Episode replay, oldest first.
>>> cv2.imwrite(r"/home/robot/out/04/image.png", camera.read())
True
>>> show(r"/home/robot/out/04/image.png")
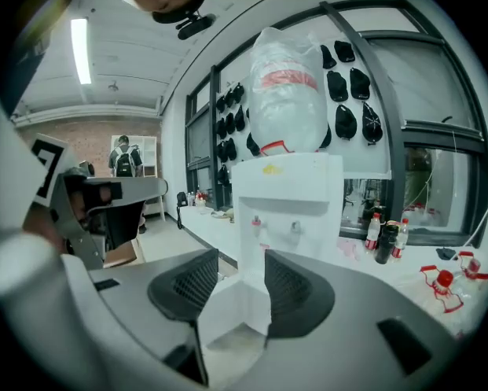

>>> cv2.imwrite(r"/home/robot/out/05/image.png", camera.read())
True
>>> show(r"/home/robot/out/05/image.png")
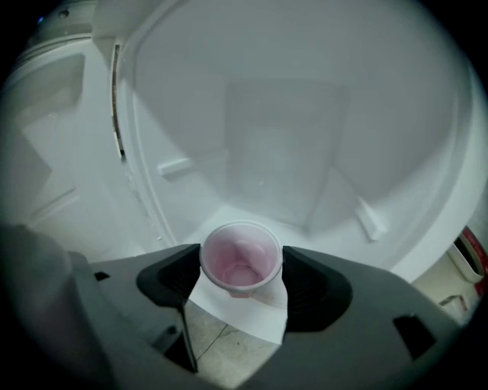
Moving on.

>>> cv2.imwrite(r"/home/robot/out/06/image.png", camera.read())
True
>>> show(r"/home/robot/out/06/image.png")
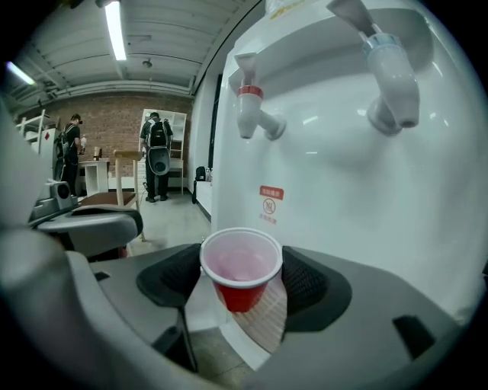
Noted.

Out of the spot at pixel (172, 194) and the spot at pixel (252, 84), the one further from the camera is the spot at pixel (172, 194).
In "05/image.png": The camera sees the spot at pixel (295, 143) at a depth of 15.8 centimetres.
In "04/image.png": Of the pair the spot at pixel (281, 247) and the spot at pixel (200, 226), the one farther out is the spot at pixel (200, 226).
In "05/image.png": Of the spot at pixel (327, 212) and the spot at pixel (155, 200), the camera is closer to the spot at pixel (155, 200).
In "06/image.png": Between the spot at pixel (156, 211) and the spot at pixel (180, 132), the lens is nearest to the spot at pixel (156, 211).
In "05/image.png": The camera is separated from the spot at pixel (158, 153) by 11.6 centimetres.
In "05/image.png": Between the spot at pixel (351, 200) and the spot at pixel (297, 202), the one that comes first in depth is the spot at pixel (351, 200).
